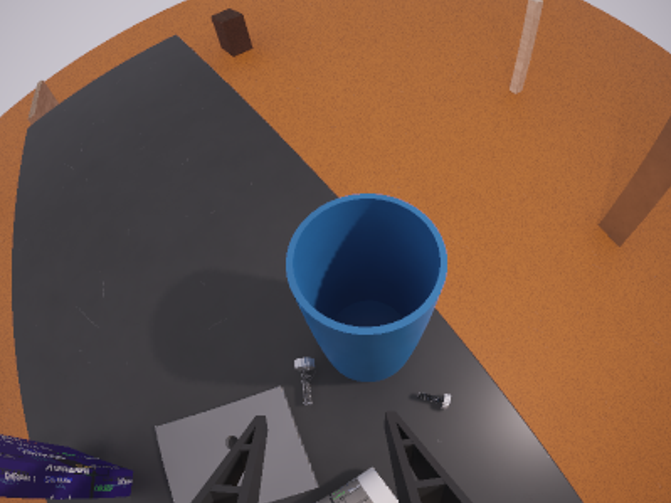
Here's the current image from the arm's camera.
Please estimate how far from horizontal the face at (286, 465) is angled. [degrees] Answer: 0
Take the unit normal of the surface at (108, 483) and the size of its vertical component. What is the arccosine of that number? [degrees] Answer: 90
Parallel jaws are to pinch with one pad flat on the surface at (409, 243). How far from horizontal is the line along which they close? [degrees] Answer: 0
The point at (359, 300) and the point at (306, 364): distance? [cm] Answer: 8
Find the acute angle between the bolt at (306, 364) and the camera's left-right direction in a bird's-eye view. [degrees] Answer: 83
